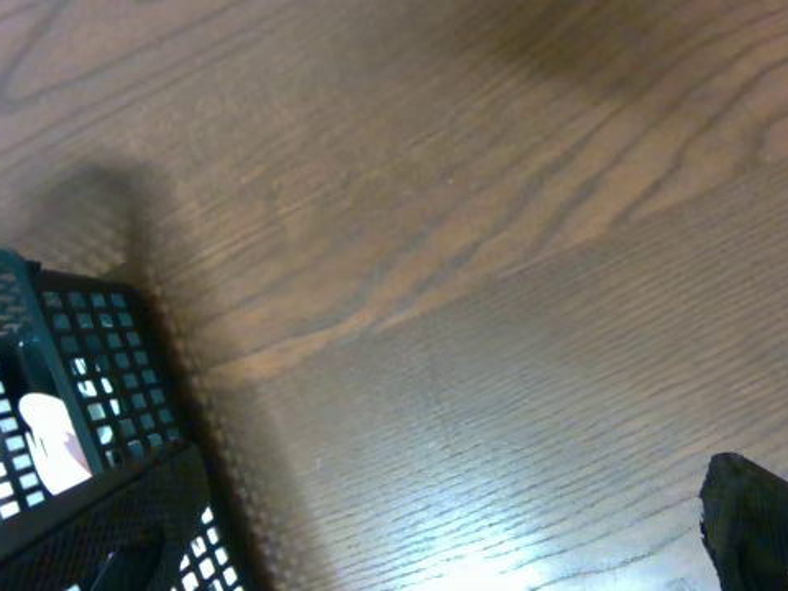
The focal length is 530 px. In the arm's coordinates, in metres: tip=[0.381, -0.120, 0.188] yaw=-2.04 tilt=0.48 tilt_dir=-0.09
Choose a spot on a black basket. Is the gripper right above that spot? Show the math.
Black basket: at (36, 329)
Where the gripper would land: (519, 363)
Gap right in the picture ≈ -0.221 m
Gap up in the picture ≈ 0.019 m
Picture right, in the arm's axes = (cos(yaw), sin(yaw)) = (cos(-2.04), sin(-2.04)) = (-0.452, -0.892)
Picture up, in the arm's axes = (-sin(yaw), cos(yaw)) = (0.892, -0.452)
Move = gap right × picture right + gap up × picture up = -0.221 × (-0.452, -0.892) + 0.019 × (0.892, -0.452) = (0.117, 0.189) m
Goal = tip + move = (0.381, -0.120) + (0.117, 0.189) = (0.498, 0.069) m
Length of the move = √(0.117² + 0.189²) = 0.222 m
Lined up (within 0.02 m)? 0.222 ≥ 0.02, so no
